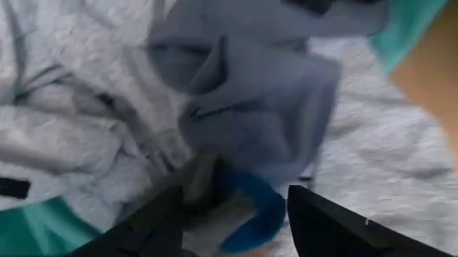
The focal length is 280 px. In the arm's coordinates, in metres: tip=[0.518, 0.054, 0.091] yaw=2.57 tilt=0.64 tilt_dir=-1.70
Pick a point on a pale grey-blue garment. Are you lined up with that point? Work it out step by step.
Pale grey-blue garment: pixel (258, 102)
Going straight down, the gripper lands at: (236, 200)
Error right in the picture ≈ 0.008 m
Error up in the picture ≈ 0.047 m
Picture right, in the arm's axes = (cos(yaw), sin(yaw)) = (cos(2.57), sin(2.57)) = (-0.841, 0.541)
Picture up, in the arm's axes = (-sin(yaw), cos(yaw)) = (-0.541, -0.841)
Move = error right · picture right + error up · picture up = 0.008 · (-0.841, 0.541) + 0.047 · (-0.541, -0.841) = (-0.032, -0.035) m
New position = tip + move = (0.518, 0.054) + (-0.032, -0.035) = (0.486, 0.019) m
Length of the move = √((-0.032)² + (-0.035)²) = 0.047 m
Lined up (within 0.02 m)? 0.047 ≥ 0.02, so no
